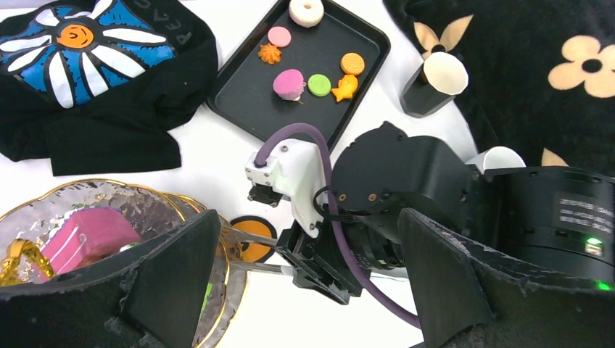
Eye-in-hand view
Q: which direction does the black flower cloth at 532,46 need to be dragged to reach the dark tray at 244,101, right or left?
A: left
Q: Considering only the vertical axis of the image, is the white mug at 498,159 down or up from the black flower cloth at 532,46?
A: down
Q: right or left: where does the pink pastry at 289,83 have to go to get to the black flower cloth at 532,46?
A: right
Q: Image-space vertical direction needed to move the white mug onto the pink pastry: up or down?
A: up
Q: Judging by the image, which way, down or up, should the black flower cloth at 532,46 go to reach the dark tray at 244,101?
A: down
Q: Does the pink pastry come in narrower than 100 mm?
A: yes
